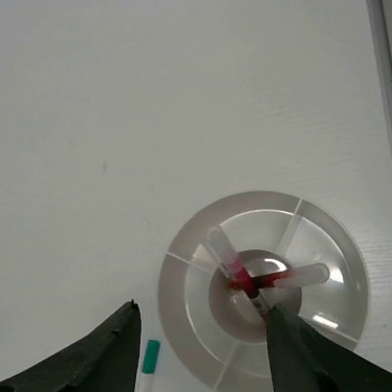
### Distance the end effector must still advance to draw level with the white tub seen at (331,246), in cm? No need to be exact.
11cm

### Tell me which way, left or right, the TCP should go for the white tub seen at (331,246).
right

